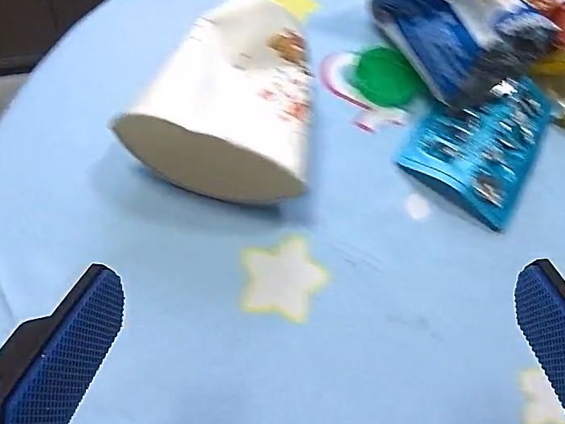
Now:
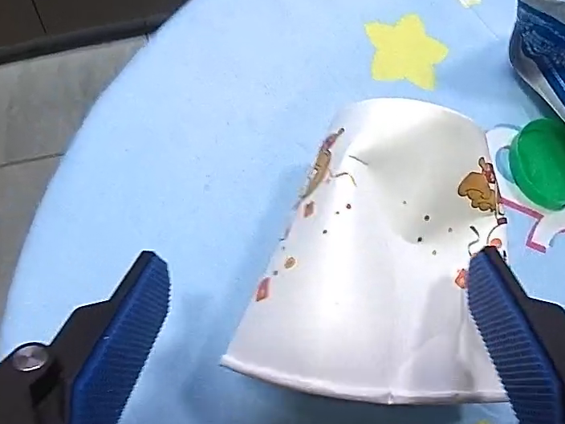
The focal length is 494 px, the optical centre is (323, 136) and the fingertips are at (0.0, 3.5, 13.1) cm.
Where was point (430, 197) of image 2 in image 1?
[249, 44]
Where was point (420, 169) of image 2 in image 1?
[244, 28]
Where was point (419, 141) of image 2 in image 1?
[247, 13]
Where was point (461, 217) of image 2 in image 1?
[271, 61]
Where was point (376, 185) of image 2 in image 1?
[216, 33]
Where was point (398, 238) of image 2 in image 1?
[224, 62]
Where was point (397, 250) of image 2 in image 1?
[222, 68]
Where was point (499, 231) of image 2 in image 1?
[299, 76]
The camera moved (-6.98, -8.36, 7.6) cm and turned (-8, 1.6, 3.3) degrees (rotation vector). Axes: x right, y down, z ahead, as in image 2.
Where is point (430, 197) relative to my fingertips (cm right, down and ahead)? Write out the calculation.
Same point in image 1: (249, 44)
Lens distortion: small
Corrected for the turn = (249, 44) rotated by (8, -1.6, -3.3) degrees = (224, -25)
Disparity in y = -25 - 197 = -222 px
Pixels from centre = -25 - 136 = -161 px
Depth = (focal length · move down - pixels from centre · move ahead) / disparity = (494 · (-8.36) - (-161) · 7.6) / (-222) = (-4129.84 - (-1223.6)) / (-222) = -2906.24 / (-222) = 13.1 cm
Right of the camera = (x - centre x) · depth / focal length = (430 - 323) · 13.1 / 494 = 2.8 cm
Down from the camera = (y - centre y) · depth / focal length = (197 - 136) · 13.1 / 494 = 1.6 cm
Offset = (right, down, depth) - fingertips = (2.8, 1.6, 13.1) - (0.0, 3.5, 13.1) = (2.8, -1.9, 0.0) cm
If I closed now, would that point be between the fingertips? maybe
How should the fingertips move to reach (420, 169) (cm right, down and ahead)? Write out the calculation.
Same point in image 1: (244, 28)
Lens distortion: small
Corrected for the turn = (244, 28) rotated by (8, -1.6, -3.3) degrees = (218, -42)
Disparity in y = -42 - 169 = -211 px
Pixels from centre = -42 - 136 = -178 px
Depth = (focal length · move down - pixels from centre · move ahead) / disparity = (494 · (-8.36) - (-178) · 7.6) / (-211) = (-4129.84 - (-1352.8)) / (-211) = -2777.04 / (-211) = 13.2 cm
Right of the camera = (x - centre x) · depth / focal length = (420 - 323) · 13.2 / 494 = 2.6 cm
Down from the camera = (y - centre y) · depth / focal length = (169 - 136) · 13.2 / 494 = 0.9 cm
Offset = (right, down, depth) - fingertips = (2.6, 0.9, 13.2) - (0.0, 3.5, 13.1) = (2.6, -2.6, 0.1) cm
If I closed now, would that point be between the fingertips? no
